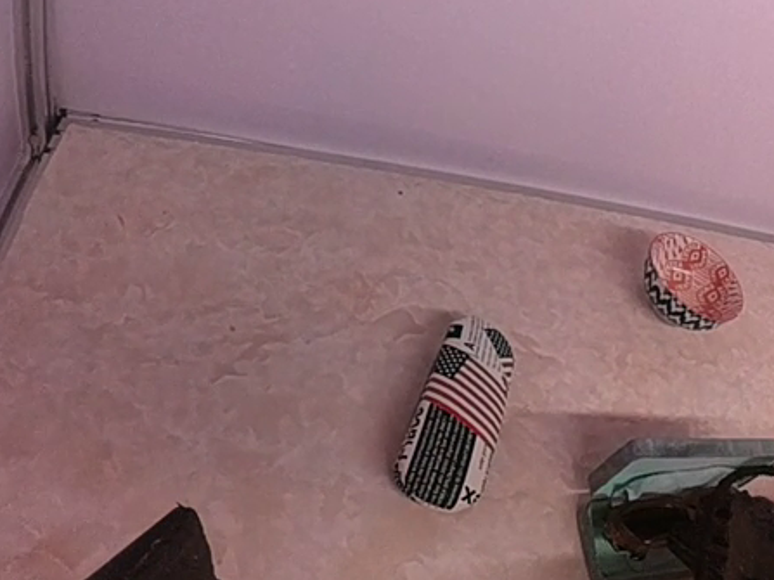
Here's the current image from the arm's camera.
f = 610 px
from the fingertips, is the teal case at (646, 466) under 20 centimeters away
(Y/N)
=> N
